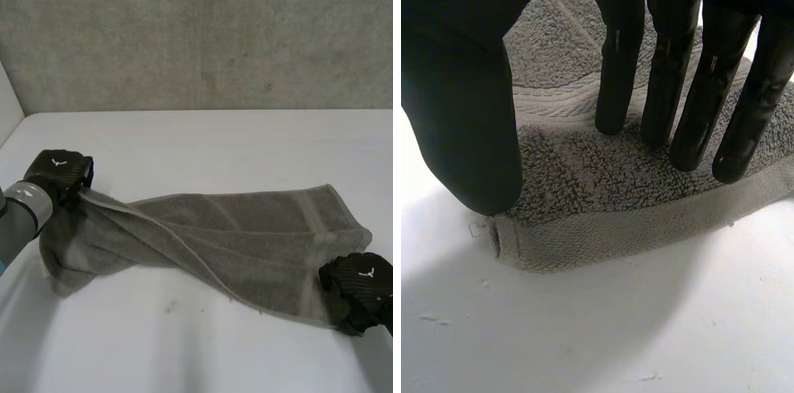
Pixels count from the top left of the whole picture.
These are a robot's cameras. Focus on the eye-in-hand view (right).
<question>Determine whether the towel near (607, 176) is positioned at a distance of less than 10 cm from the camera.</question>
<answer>No.</answer>
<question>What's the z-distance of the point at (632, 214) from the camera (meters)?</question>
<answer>0.138 m.</answer>
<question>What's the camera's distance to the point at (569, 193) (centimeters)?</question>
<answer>13.4 cm.</answer>
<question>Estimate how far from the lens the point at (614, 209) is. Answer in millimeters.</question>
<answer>137 mm.</answer>
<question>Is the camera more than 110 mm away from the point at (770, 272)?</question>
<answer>Yes.</answer>
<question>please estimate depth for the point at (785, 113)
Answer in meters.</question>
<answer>0.189 m.</answer>
